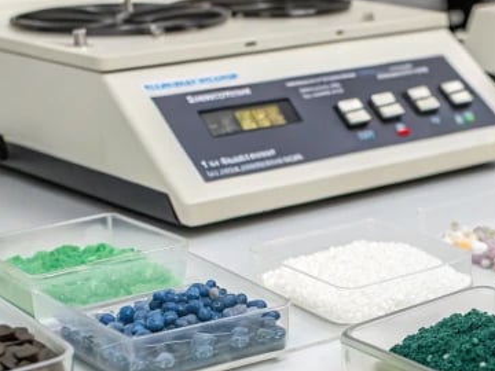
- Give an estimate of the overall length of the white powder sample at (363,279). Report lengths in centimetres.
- 11.4 cm
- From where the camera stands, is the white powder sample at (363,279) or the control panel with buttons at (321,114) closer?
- the white powder sample
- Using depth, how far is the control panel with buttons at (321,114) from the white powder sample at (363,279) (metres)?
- 0.199 m
